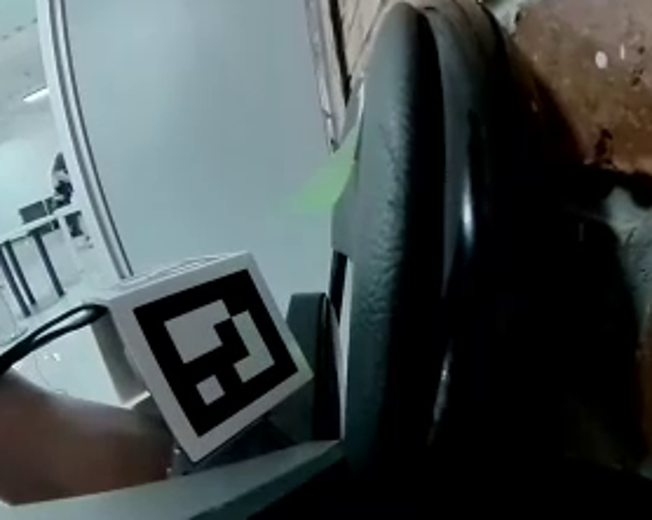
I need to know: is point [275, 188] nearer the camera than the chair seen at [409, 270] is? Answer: nope
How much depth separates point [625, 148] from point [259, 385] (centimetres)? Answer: 8.6 centimeters
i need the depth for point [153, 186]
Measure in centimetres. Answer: 72.2 centimeters
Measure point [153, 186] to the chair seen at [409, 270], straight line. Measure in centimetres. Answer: 76.8 centimeters
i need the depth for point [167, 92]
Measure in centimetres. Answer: 65.8 centimeters
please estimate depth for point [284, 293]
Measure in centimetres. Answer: 80.7 centimeters
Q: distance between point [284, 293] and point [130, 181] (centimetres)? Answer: 40.3 centimeters
